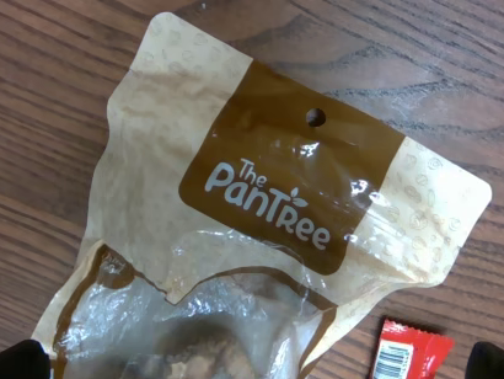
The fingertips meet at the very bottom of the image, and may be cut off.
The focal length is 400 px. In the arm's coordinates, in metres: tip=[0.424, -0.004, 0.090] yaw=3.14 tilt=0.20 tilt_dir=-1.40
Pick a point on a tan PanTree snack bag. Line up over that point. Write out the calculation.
Tan PanTree snack bag: pixel (277, 211)
Spot straight below the gripper: (255, 264)
Gap right in the picture ≈ 0.008 m
Gap up in the picture ≈ 0.022 m
Picture right, in the arm's axes = (cos(yaw), sin(yaw)) = (cos(3.14), sin(3.14)) = (-1.000, 0.002)
Picture up, in the arm's axes = (-sin(yaw), cos(yaw)) = (-0.002, -1.000)
Move = gap right * picture right + gap up * picture up = 0.008 * (-1.000, 0.002) + 0.022 * (-0.002, -1.000) = (-0.008, -0.022) m
Target = tip + move = (0.424, -0.004) + (-0.008, -0.022) = (0.416, -0.026) m
Length of the move = sqrt((-0.008)^2 + (-0.022)^2) = 0.023 m
Already lined up (within 0.02 m)? 0.023 >= 0.02, so no
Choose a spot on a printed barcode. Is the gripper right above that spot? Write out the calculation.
Printed barcode: pixel (393, 356)
Spot straight below the gripper: (255, 264)
Gap right in the picture ≈ 0.065 m
Gap up in the picture ≈ -0.052 m
Picture right, in the arm's axes = (cos(yaw), sin(yaw)) = (cos(3.14), sin(3.14)) = (-1.000, 0.002)
Picture up, in the arm's axes = (-sin(yaw), cos(yaw)) = (-0.002, -1.000)
Move = gap right * picture right + gap up * picture up = 0.065 * (-1.000, 0.002) + (-0.052) * (-0.002, -1.000) = (-0.065, 0.052) m
Target = tip + move = (0.424, -0.004) + (-0.065, 0.052) = (0.359, 0.048) m
Length of the move = sqrt((-0.065)^2 + 0.052^2) = 0.083 m
Lined up (within 0.02 m)? 0.083 >= 0.02, so no
